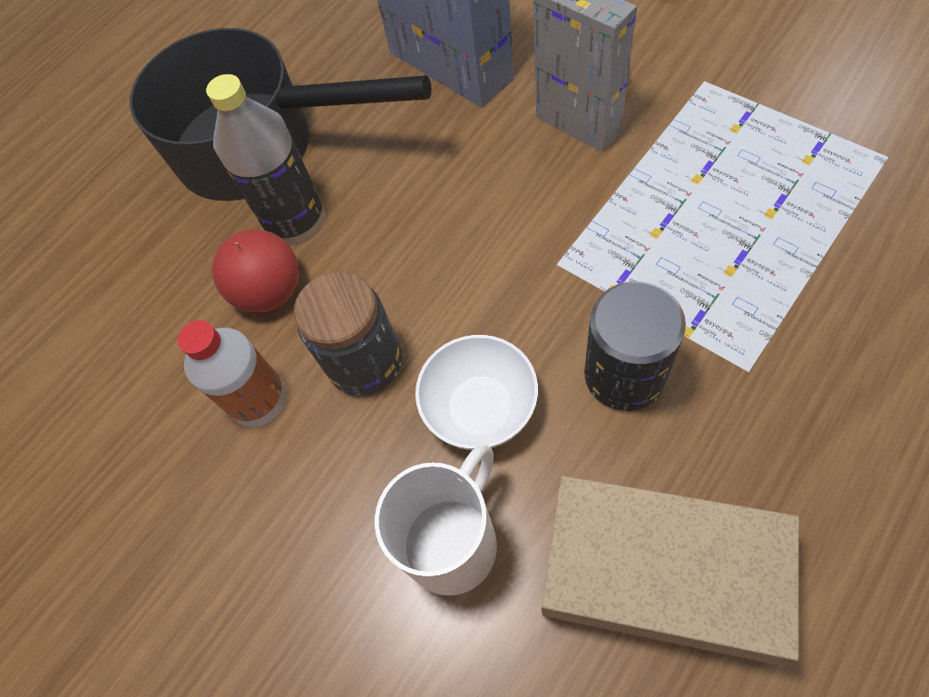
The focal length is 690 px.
The distance from the mug at [439, 524] to the box at [675, 570] is 19.8 cm.
Looking through the camera, the box at [675, 570] is about 50.4 cm away.
Between pixel [181, 304] and the bottle at [231, 373], the one closer to the camera is the bottle at [231, 373].
The estimated distance from the bowl at [476, 391] to pixel [181, 304] is 33.4 cm.
The scene depth at the mug at [439, 524] is 59.6 cm.
The range from the camera to the bowl at [476, 391] is 64.7 cm.
From the lens, pixel [291, 619] is about 57.9 cm away.
